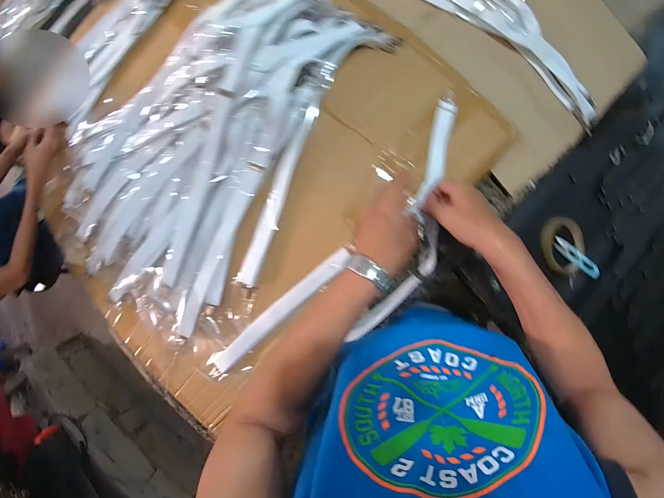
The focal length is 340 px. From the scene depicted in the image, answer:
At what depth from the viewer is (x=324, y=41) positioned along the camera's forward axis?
44.1cm

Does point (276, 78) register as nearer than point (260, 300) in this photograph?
Yes

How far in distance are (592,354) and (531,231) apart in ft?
1.055

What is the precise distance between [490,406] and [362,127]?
42.0 centimetres

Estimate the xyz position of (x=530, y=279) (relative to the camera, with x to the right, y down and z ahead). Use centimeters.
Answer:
(22.4, 3.1, 33.2)

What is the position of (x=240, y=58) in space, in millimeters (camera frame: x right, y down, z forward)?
(-129, -262, 398)

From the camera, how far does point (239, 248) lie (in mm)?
522

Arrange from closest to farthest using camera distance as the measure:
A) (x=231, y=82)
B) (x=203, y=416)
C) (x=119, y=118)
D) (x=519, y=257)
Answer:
1. (x=519, y=257)
2. (x=231, y=82)
3. (x=119, y=118)
4. (x=203, y=416)

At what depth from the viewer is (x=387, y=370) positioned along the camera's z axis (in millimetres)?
324

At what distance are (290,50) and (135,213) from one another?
357 millimetres

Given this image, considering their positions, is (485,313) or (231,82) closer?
(231,82)

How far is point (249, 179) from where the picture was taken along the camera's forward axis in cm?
50.0

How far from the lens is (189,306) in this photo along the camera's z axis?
527mm

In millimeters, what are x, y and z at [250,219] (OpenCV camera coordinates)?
(-127, -46, 515)

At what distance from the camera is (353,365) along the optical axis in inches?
13.54

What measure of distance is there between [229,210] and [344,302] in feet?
0.825

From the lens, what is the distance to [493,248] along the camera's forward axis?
358 millimetres

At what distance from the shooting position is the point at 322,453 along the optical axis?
233mm

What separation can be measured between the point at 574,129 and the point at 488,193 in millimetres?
224

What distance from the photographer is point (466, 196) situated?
15.79 inches

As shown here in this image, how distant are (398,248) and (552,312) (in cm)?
19.9

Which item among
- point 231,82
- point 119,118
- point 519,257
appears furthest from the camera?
point 119,118
